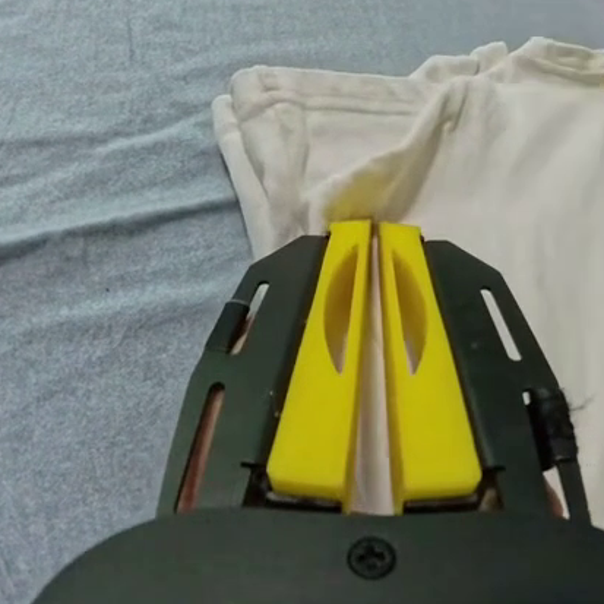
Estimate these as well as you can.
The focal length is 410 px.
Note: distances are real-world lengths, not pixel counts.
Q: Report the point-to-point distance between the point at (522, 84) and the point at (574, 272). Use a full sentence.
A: A string stretched from the point at (522, 84) to the point at (574, 272) would measure 16.9 cm.
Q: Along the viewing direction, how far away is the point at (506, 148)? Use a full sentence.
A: Judging by eye, the point at (506, 148) is 25.7 cm from the camera.
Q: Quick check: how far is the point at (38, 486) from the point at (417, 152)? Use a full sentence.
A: Taking depth into account, the point at (38, 486) and the point at (417, 152) are 26.9 cm apart.
